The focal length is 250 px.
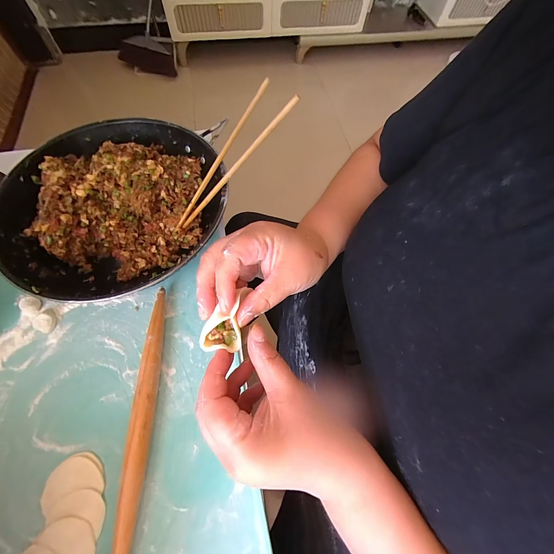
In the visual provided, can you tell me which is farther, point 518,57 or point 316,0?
point 316,0

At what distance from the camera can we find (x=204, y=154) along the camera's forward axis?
41.0 cm

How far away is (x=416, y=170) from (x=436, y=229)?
0.211 feet

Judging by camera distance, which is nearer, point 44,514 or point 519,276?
point 519,276

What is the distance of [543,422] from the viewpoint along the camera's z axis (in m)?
0.117

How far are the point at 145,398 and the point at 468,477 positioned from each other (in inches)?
12.40

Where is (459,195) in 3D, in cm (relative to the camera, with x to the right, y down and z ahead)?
(11.6, -5.2, 16.2)

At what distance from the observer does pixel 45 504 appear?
0.276 m

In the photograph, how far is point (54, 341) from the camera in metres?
0.354

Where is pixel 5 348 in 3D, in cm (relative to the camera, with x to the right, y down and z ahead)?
(-37.7, 10.0, 34.7)

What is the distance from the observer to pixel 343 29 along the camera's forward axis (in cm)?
156.0

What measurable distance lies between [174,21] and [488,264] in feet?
6.789

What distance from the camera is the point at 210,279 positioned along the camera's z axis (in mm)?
189

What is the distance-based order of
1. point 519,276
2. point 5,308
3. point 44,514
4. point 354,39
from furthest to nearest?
point 354,39 → point 5,308 → point 44,514 → point 519,276

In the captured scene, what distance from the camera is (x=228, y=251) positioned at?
177mm

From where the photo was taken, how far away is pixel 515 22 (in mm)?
159

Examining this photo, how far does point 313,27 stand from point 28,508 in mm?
2213

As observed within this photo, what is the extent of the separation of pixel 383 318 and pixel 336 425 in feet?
0.256

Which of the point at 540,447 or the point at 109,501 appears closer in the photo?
the point at 540,447

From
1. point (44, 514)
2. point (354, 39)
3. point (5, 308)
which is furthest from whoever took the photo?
point (354, 39)

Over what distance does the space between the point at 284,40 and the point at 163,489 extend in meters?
2.149

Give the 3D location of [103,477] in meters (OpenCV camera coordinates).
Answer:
(-0.203, 0.234, 0.293)

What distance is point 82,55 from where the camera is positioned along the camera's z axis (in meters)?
1.679
